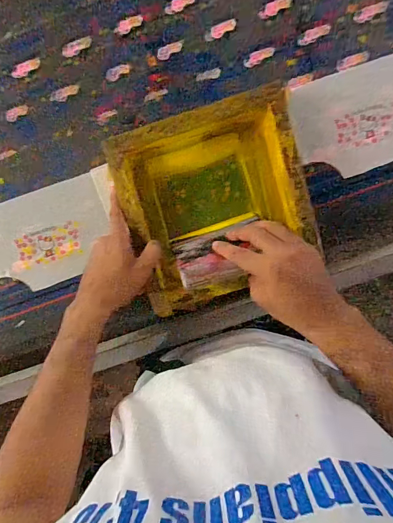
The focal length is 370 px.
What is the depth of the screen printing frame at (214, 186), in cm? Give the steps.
Edges: (187, 110), (243, 289)
True span: about 25.7 cm
Span in the image = sqrt((243 - 187)^2 + (289 - 110)^2) = 188 px
Depth = focal length * true span / span in the image = 370 * 25.7 / 188 = 50.6 cm
